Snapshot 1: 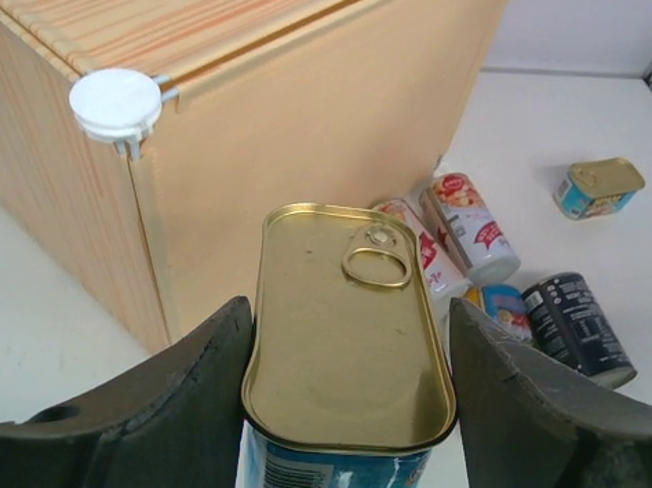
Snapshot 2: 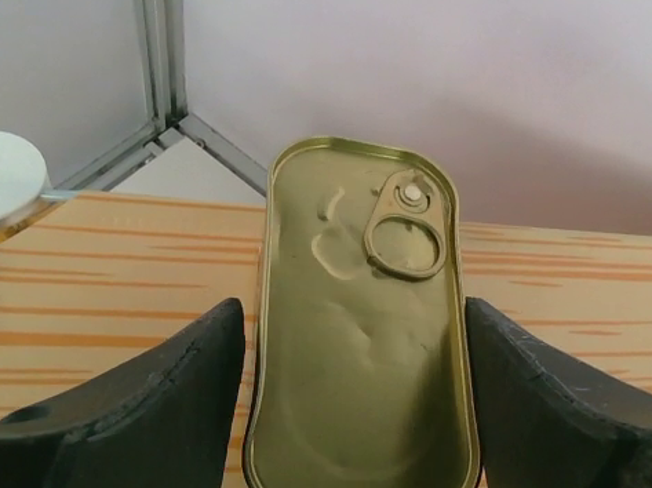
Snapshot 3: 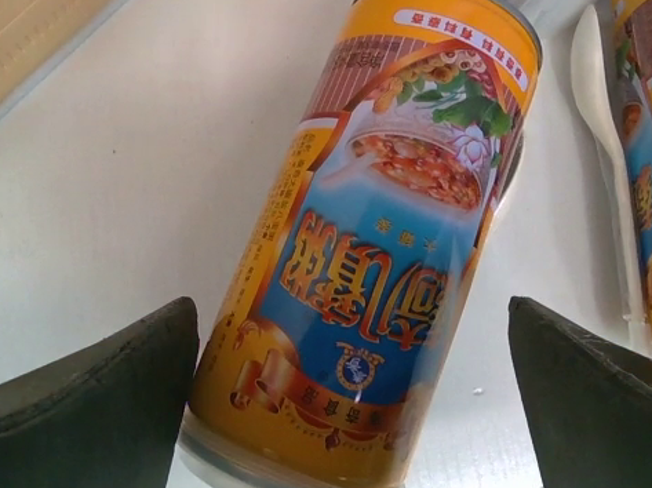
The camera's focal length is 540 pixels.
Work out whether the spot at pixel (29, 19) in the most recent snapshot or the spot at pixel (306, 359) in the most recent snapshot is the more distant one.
the spot at pixel (29, 19) in the most recent snapshot
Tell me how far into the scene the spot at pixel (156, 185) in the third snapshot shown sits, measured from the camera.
19.6 centimetres
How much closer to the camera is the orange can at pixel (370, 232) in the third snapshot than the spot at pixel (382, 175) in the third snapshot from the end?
41.0 centimetres
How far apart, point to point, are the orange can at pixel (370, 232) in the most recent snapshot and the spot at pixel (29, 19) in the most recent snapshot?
13.5 centimetres
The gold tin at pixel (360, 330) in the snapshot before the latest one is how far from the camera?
13.5 centimetres
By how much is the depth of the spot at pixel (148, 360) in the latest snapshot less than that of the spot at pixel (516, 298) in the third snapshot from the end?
39.1 centimetres
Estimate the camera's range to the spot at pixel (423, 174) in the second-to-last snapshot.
15.7 centimetres
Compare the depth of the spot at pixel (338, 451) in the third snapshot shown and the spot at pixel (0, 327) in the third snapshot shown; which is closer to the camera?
the spot at pixel (338, 451) in the third snapshot shown
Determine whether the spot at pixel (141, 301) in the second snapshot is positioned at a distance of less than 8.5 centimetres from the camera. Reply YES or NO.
NO
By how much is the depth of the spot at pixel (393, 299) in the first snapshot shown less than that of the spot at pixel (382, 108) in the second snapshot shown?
27.5 centimetres
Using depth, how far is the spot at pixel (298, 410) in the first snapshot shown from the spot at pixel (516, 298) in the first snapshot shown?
42.9 centimetres
